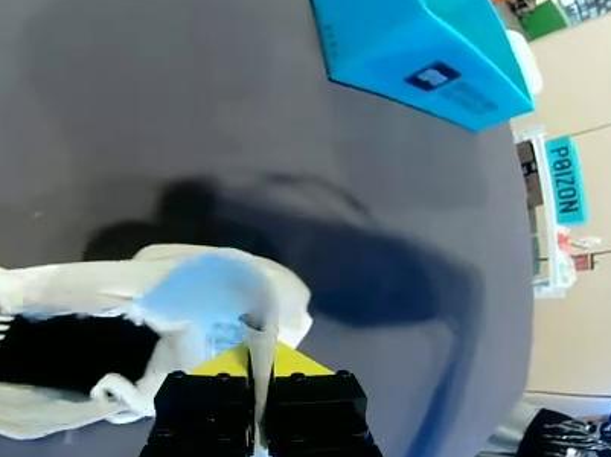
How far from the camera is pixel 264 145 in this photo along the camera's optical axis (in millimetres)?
269

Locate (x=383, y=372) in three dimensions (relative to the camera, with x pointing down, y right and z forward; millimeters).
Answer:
(158, 89, 323)

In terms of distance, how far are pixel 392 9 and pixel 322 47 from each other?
0.355ft

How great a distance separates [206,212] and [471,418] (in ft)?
1.855

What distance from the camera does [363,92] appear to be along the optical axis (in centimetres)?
35.3

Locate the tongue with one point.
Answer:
[239, 308]

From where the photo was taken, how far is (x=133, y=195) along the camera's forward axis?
0.203m

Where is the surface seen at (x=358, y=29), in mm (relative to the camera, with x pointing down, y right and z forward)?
(-199, 60, 277)

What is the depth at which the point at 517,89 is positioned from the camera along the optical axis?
34.8 centimetres

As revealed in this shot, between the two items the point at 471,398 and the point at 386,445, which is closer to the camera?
the point at 386,445

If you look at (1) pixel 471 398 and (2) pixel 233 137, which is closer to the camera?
(2) pixel 233 137

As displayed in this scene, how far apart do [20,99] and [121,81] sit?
8.5cm

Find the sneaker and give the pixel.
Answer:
[0,360]

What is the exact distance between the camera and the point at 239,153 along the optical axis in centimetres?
25.4

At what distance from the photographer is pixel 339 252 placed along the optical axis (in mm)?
302

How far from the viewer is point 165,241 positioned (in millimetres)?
213

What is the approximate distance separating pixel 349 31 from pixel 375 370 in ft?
1.173

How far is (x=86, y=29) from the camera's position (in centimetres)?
18.2

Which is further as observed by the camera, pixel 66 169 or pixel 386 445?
pixel 386 445
